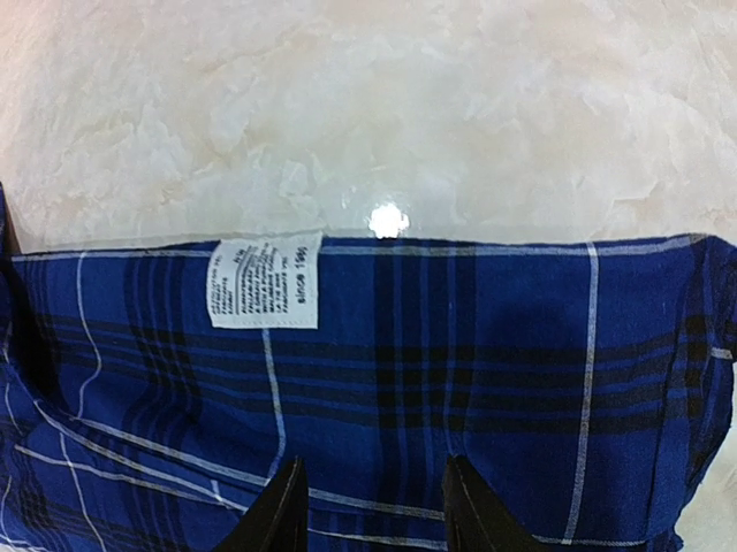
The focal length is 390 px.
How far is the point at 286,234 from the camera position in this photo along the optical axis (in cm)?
17.1

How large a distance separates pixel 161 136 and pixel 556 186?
204 mm

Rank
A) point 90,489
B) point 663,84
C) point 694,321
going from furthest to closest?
point 90,489, point 663,84, point 694,321

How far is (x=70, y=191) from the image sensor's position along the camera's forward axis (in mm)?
207

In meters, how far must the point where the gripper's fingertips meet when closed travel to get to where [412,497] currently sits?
0.059

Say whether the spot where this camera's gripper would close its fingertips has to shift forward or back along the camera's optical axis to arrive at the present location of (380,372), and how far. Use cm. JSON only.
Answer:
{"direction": "forward", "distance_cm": 5.4}

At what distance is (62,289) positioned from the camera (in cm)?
18.3

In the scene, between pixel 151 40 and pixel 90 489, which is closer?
pixel 90 489

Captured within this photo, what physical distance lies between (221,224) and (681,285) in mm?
198

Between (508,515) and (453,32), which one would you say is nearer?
(508,515)

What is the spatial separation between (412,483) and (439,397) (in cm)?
3.8

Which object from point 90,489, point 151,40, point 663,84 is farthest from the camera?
point 151,40

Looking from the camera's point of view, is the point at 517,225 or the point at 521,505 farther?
the point at 517,225

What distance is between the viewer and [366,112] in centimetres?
16.7

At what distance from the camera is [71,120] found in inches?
8.34

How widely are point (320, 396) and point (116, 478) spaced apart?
138mm

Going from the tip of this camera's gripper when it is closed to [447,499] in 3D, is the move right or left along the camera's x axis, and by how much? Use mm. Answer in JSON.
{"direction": "right", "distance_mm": 18}

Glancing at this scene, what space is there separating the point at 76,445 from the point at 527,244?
10.13 inches

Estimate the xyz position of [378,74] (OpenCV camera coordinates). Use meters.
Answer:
(0.004, -0.093, 0.166)

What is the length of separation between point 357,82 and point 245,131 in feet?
0.195

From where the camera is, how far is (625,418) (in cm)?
10.2

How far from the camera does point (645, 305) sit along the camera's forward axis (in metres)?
0.118

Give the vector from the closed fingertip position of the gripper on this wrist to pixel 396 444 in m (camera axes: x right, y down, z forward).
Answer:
(0.009, 0.015, 0.054)

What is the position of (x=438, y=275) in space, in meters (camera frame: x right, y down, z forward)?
(0.025, 0.000, 0.142)

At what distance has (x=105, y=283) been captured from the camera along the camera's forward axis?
0.173 m

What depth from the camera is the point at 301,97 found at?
173mm

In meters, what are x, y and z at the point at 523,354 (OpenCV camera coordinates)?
(0.056, 0.030, 0.135)
